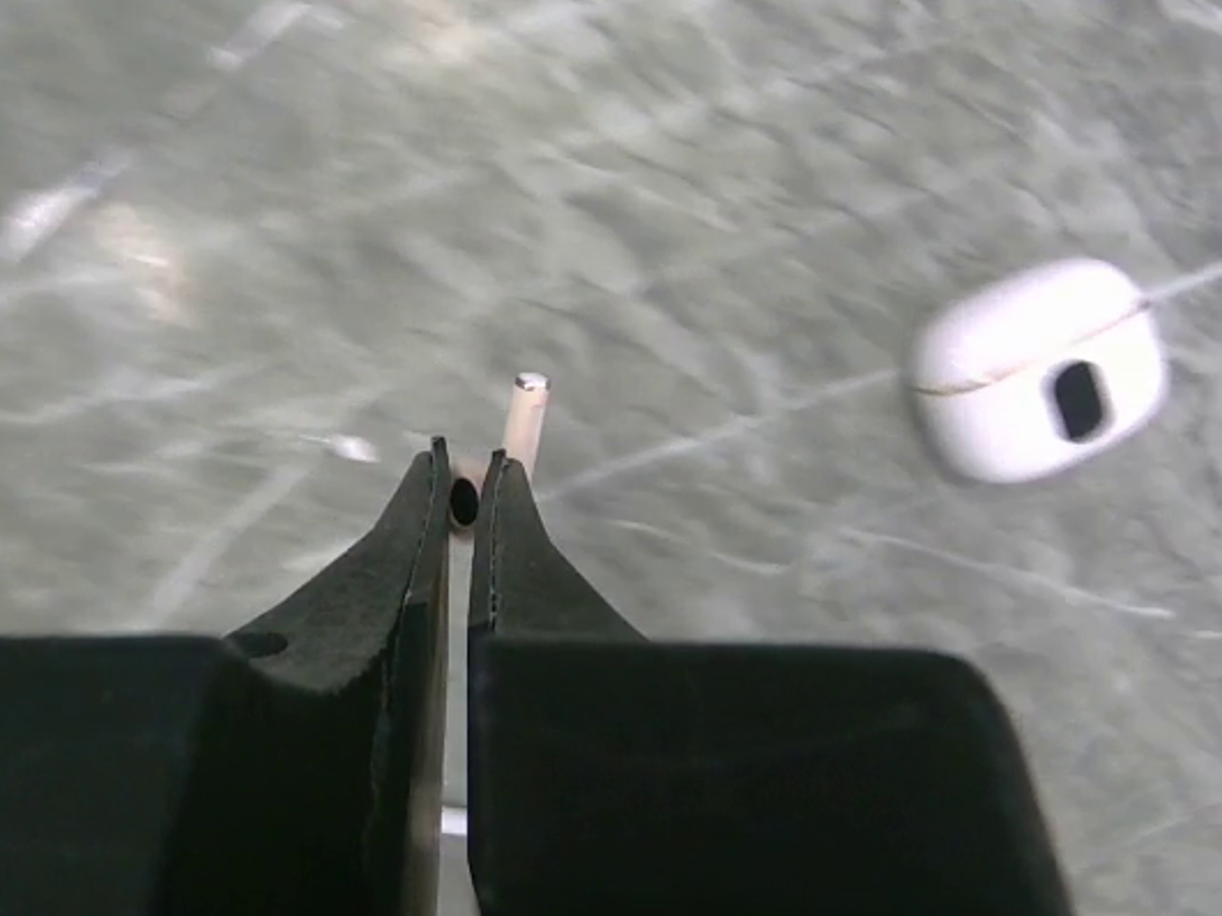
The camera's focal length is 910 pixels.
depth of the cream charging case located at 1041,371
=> I'd estimate 19.6 centimeters.
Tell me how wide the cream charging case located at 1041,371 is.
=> Something like 5.3 centimeters.
